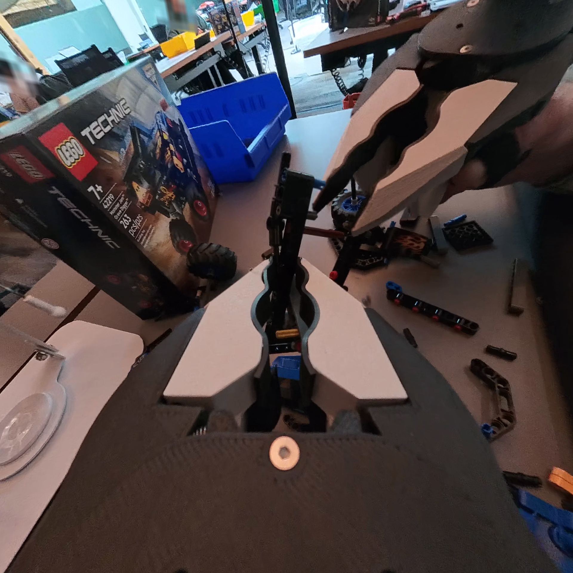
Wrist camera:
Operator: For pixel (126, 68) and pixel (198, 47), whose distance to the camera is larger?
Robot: pixel (198, 47)
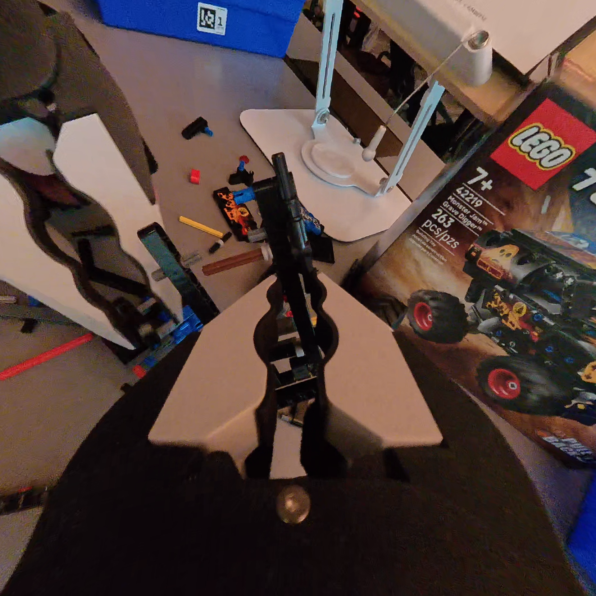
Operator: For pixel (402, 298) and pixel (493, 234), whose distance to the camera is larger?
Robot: pixel (402, 298)
